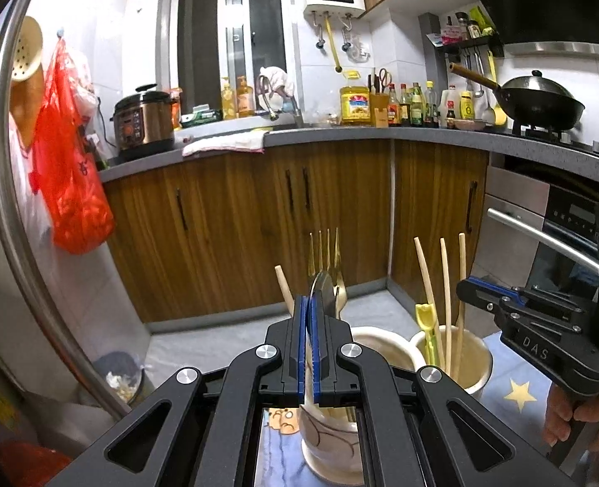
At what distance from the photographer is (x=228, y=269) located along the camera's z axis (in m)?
0.999

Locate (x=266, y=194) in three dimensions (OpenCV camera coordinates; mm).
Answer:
(-122, -178, 912)

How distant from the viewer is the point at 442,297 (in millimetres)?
802

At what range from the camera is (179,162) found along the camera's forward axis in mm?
773

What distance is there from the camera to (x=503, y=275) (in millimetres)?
515

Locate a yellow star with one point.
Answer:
[518,396]

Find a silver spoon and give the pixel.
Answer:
[325, 292]

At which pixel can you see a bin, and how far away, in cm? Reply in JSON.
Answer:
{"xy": [118, 375], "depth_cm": 58.9}

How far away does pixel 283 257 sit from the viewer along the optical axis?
103.1 cm

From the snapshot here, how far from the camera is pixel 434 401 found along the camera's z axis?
2.10 inches

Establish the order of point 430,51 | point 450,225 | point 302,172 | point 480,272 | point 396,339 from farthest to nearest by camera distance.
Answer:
point 430,51 > point 302,172 > point 450,225 > point 480,272 > point 396,339

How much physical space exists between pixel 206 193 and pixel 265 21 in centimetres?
128.9

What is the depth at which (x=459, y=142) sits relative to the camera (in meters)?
0.557

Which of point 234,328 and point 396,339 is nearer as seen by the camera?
point 396,339

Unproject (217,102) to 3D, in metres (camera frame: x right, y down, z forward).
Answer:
(-0.496, -0.833, 1.307)

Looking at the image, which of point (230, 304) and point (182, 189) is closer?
point (182, 189)

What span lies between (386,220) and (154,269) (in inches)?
39.41

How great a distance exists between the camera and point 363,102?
3.856ft

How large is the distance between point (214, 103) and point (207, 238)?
90.9cm

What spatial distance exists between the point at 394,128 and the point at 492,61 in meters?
0.661

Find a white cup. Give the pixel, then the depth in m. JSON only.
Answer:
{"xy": [330, 450], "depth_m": 0.125}
